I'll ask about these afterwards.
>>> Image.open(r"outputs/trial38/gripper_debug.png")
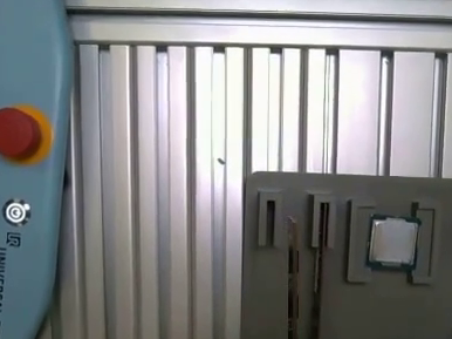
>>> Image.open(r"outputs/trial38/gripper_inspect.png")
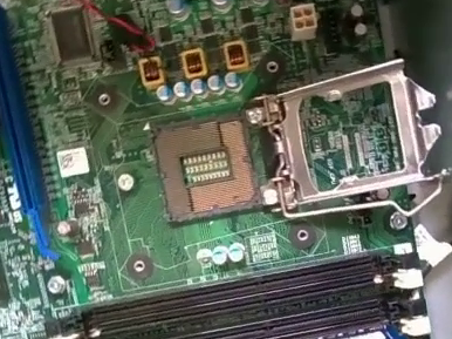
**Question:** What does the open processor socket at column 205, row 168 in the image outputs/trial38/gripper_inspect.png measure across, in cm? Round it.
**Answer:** 4 cm

